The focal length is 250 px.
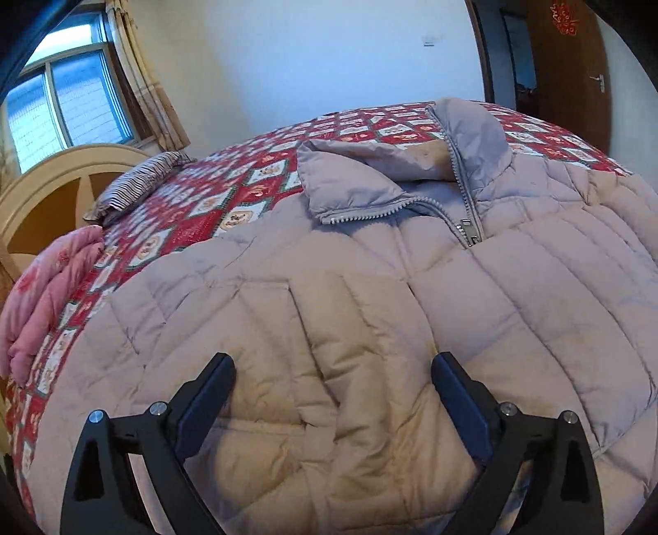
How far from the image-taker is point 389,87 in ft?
4.85

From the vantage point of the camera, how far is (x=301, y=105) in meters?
1.60

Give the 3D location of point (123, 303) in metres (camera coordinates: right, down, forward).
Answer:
(-0.188, 0.018, 0.172)

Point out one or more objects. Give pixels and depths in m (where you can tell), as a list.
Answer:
- pale lilac quilted puffer jacket (370, 296): 0.121 m
- wooden headboard (49, 194)
- brown door (572, 70)
- striped pillow (136, 185): 0.812 m
- pink quilt (45, 288)

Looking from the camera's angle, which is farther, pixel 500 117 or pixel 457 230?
pixel 500 117

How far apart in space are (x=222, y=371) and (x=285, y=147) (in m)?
0.65

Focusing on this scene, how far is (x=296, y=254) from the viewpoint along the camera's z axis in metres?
0.17

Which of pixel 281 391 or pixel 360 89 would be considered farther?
pixel 360 89

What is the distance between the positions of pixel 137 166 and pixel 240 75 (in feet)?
3.77

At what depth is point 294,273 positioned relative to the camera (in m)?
0.15

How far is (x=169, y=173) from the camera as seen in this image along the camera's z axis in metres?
1.02

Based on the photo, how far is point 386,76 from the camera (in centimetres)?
141.8

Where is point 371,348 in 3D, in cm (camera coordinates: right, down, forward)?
(1.7, 2.6, 10.0)

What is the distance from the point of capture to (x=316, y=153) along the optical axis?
21.8 cm

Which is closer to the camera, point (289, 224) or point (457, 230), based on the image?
point (457, 230)

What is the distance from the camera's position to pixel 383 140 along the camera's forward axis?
1.437ft

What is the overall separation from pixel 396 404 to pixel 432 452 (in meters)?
0.02

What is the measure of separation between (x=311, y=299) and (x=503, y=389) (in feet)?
0.30
